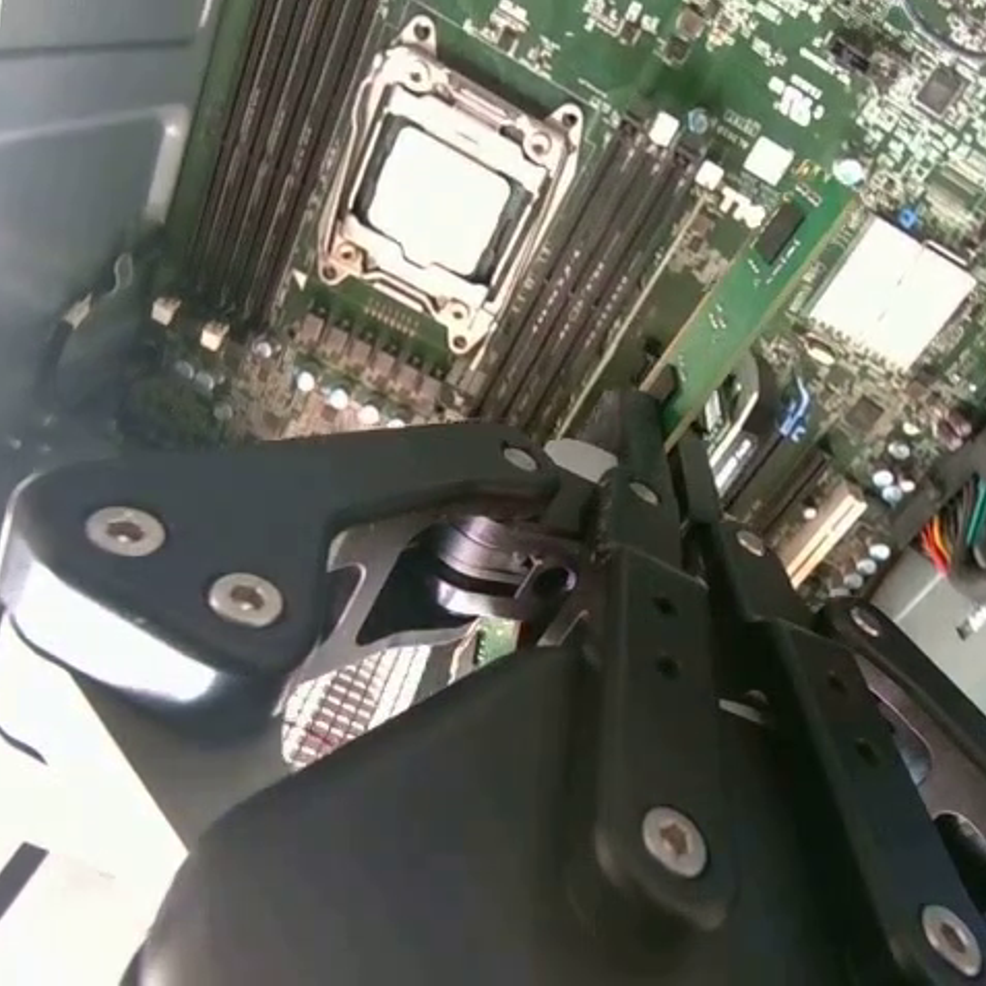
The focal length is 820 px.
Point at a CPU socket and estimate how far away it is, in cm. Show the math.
Location: (451, 185)
Edges: (384, 290), (490, 93)
Span in the image = √((490 - 384)² + (290 - 93)²) = 224 px
Real span ≈ 8.2 cm
Depth = focal length × real span / span in the image = 820 × 8.2 / 224 = 30.0 cm
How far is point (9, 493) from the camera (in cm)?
27.6
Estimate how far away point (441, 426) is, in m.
0.116
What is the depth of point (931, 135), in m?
0.276
